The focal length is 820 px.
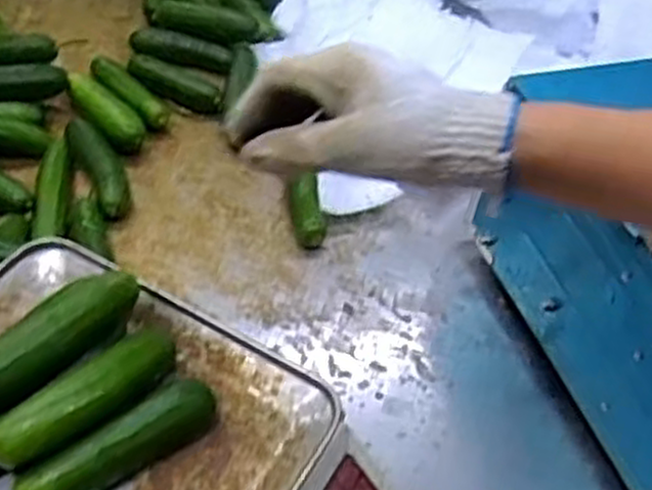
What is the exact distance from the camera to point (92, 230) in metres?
0.695

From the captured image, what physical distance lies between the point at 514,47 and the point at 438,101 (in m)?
0.496

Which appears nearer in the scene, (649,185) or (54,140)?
(649,185)

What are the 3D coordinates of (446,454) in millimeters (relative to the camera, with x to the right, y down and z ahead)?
(90, 156, 604)

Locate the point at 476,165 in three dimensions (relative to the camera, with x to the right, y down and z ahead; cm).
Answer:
(7.4, -3.9, 40.6)

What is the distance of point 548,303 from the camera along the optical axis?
636 mm

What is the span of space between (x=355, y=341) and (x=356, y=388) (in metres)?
0.046

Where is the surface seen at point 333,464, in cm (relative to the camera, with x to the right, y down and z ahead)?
(0.4, 13.5, 49.5)

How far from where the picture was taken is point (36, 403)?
42.4 cm

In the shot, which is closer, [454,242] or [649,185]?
[649,185]

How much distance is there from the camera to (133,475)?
0.448 m

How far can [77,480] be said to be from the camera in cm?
41.9

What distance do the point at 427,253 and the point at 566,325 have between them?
0.565 ft

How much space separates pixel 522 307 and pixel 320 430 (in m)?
0.267

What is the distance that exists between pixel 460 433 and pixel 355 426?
3.15 inches

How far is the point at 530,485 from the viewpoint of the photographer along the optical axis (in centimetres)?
59.5

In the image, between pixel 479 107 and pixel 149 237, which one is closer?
pixel 479 107

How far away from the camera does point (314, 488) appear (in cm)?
48.3

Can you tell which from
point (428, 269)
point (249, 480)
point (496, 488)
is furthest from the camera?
point (428, 269)

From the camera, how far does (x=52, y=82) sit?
813mm

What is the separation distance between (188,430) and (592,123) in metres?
0.268

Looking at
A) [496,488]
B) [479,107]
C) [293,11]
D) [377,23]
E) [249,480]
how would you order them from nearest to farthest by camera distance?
1. [479,107]
2. [249,480]
3. [496,488]
4. [377,23]
5. [293,11]

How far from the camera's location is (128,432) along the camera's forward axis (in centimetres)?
43.5
